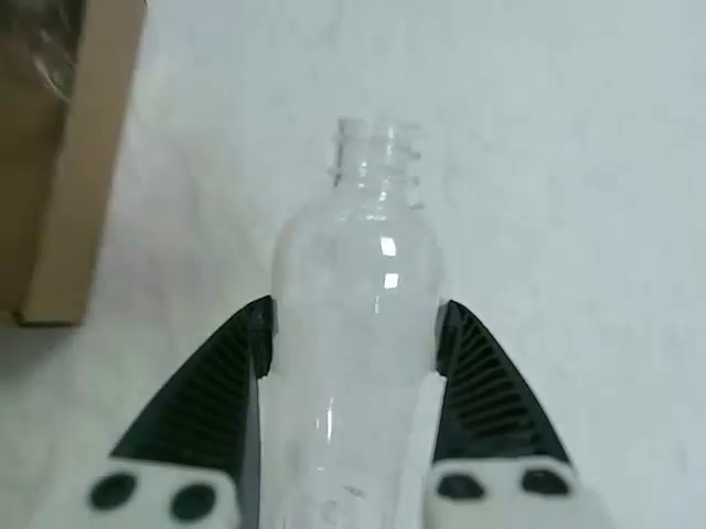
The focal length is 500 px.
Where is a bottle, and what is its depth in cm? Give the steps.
Location: (356, 280)
Endpoints: (277, 322), (434, 330)
Apparent span = √((434 - 277)² + (330 - 322)²) = 157 px
Physical span ≈ 4.5 cm
Depth = focal length × physical span / apparent span = 500 × 4.5 / 157 = 14.3 cm
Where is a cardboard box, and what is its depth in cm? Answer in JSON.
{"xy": [40, 168], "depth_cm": 23.0}
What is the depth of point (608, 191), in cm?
25.4
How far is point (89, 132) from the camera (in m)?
0.214
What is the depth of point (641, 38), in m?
0.270
